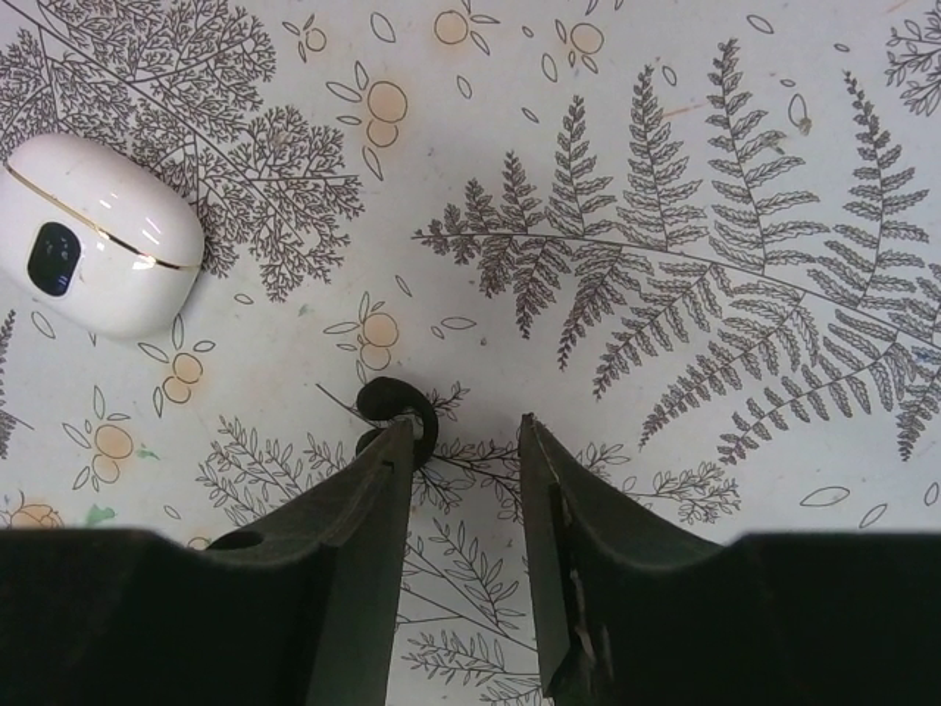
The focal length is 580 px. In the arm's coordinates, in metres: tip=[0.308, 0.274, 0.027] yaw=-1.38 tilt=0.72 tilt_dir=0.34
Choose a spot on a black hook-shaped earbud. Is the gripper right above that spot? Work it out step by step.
Black hook-shaped earbud: pixel (387, 397)
Spot straight below the gripper: (472, 420)
Offset right in the image: about -0.024 m
Offset up in the image: about 0.007 m
Image right, in the arm's axes = (cos(yaw), sin(yaw)) = (cos(-1.38), sin(-1.38)) = (0.190, -0.982)
Image up, in the arm's axes = (-sin(yaw), cos(yaw)) = (0.982, 0.190)
Move = offset right * image right + offset up * image up = -0.024 * (0.190, -0.982) + 0.007 * (0.982, 0.190) = (0.002, 0.025) m
Goal = tip + move = (0.308, 0.274) + (0.002, 0.025) = (0.310, 0.299) m
Length of the move = sqrt(0.002^2 + 0.025^2) = 0.025 m
Lined up (within 0.02 m)? 0.025 >= 0.02, so no
